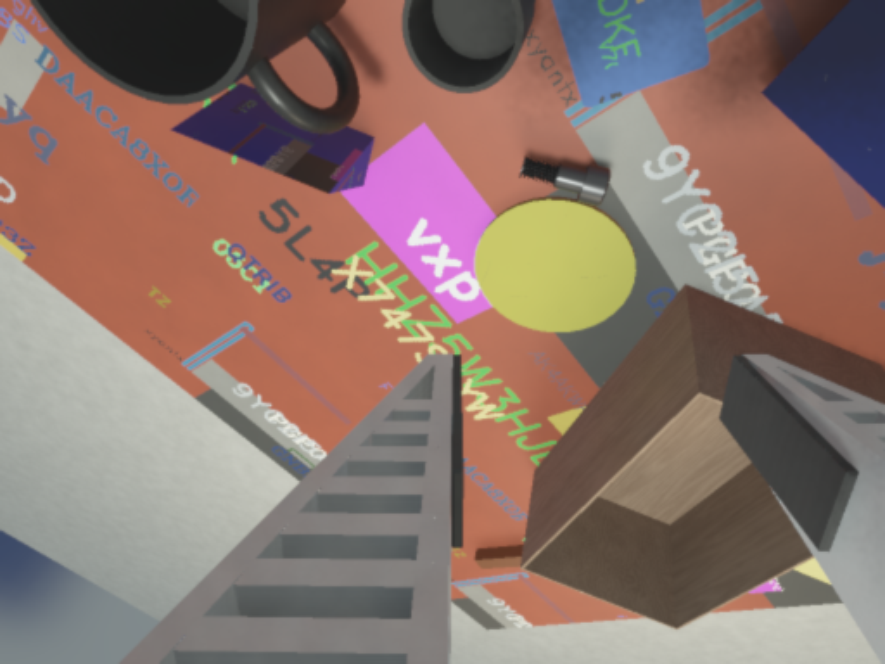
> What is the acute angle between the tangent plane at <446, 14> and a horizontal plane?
Approximately 0 degrees
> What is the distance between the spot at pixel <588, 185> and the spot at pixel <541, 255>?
Approximately 56 millimeters
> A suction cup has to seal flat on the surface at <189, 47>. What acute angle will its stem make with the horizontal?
Approximately 0 degrees
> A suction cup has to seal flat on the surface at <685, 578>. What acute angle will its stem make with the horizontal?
Approximately 0 degrees
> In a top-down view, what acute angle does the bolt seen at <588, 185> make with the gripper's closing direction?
Approximately 10 degrees
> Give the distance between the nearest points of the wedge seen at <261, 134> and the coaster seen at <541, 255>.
Approximately 72 millimeters
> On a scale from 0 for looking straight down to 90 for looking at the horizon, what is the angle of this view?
Approximately 44 degrees
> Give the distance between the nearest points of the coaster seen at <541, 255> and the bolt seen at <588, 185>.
Approximately 6 millimeters
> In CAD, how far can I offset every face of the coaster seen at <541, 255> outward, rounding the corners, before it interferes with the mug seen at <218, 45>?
Approximately 96 millimeters
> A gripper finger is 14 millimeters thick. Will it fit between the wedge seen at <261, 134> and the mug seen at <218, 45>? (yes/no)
Yes
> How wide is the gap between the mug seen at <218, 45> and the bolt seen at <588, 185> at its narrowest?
Approximately 82 millimeters
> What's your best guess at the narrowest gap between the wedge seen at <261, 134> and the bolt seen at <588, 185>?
Approximately 79 millimeters
